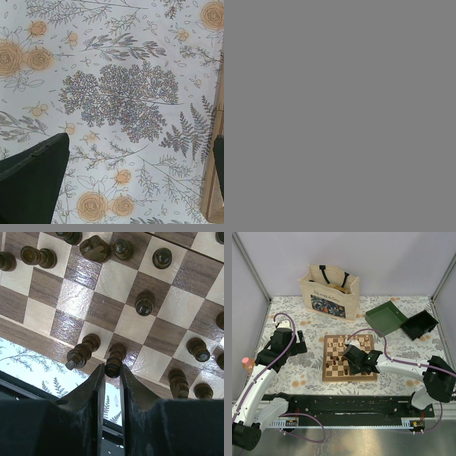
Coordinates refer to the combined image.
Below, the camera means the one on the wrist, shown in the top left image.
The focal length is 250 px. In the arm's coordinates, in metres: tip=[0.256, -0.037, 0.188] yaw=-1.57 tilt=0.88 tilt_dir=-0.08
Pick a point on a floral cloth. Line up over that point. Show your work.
Floral cloth: at (117, 92)
Spot straight below the gripper: (128, 122)
Offset right in the picture: about -0.016 m
Offset up in the picture: about 0.039 m
Picture right, in the arm's axes = (cos(yaw), sin(yaw)) = (cos(-1.57), sin(-1.57)) = (0.001, -1.000)
Picture up, in the arm's axes = (-sin(yaw), cos(yaw)) = (1.000, 0.001)
Move = offset right * picture right + offset up * picture up = -0.016 * (0.001, -1.000) + 0.039 * (1.000, 0.001) = (0.039, 0.016) m
Target = tip + move = (0.256, -0.037) + (0.039, 0.016) = (0.295, -0.021) m
Distance to move = sqrt(0.039^2 + 0.016^2) = 0.042 m
Lined up to begin with (within 0.02 m)? 0.042 >= 0.02, so no
